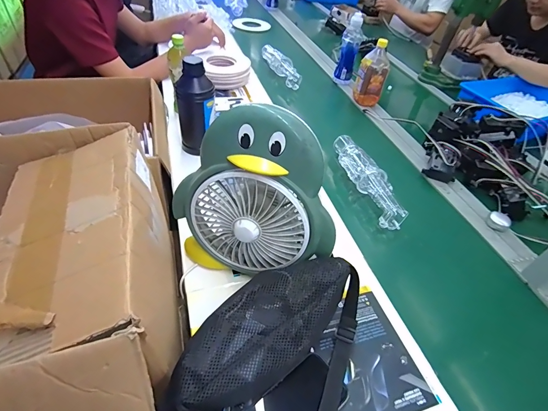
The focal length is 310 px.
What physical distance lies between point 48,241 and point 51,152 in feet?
0.673

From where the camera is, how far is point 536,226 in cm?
78.0

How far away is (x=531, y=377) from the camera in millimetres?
531

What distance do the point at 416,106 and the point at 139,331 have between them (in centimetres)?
150.8

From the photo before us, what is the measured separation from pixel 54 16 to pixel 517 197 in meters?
1.332

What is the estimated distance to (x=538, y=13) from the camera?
4.123 feet

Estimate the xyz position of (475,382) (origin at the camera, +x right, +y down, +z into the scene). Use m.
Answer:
(0.405, 0.356, 0.627)

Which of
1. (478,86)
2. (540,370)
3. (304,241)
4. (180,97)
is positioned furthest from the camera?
(478,86)

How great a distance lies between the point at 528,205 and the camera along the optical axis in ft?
2.454

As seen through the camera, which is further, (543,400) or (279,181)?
(543,400)

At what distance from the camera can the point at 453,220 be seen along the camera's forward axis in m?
0.806

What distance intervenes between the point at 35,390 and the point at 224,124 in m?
0.327

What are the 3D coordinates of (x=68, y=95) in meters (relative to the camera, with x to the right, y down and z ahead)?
(-0.596, -0.318, 0.907)

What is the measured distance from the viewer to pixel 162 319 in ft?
1.273

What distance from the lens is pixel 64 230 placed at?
38.8cm

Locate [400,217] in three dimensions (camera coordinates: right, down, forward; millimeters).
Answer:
(272, 26, 673)

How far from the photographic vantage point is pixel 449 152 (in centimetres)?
83.8

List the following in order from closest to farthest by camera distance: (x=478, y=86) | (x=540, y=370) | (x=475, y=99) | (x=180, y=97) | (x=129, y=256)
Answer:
(x=129, y=256), (x=540, y=370), (x=180, y=97), (x=475, y=99), (x=478, y=86)

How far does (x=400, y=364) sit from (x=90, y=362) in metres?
0.417

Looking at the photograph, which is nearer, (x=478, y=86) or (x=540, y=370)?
(x=540, y=370)

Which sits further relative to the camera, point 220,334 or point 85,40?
point 85,40

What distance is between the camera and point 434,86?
131.0 cm

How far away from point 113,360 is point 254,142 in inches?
11.02
